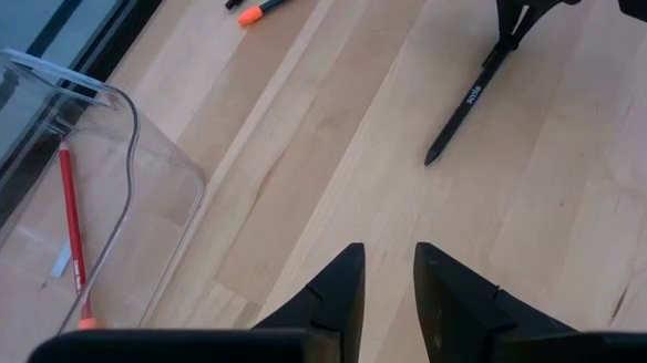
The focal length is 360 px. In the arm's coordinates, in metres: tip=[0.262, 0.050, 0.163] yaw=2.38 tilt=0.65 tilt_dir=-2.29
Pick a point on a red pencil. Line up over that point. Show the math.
Red pencil: pixel (73, 225)
Where the gripper would land: (379, 295)
Offset right in the image ≈ -0.255 m
Offset up in the image ≈ 0.058 m
Image right, in the arm's axes = (cos(yaw), sin(yaw)) = (cos(2.38), sin(2.38)) = (-0.724, 0.690)
Image up, in the arm's axes = (-sin(yaw), cos(yaw)) = (-0.690, -0.724)
Move = offset right × image right + offset up × image up = -0.255 × (-0.724, 0.690) + 0.058 × (-0.690, -0.724) = (0.145, -0.218) m
New position = tip + move = (0.262, 0.050) + (0.145, -0.218) = (0.407, -0.168) m
Distance to move = √(0.145² + (-0.218)²) = 0.262 m
Lined up to begin with (within 0.02 m)? 0.262 ≥ 0.02, so no
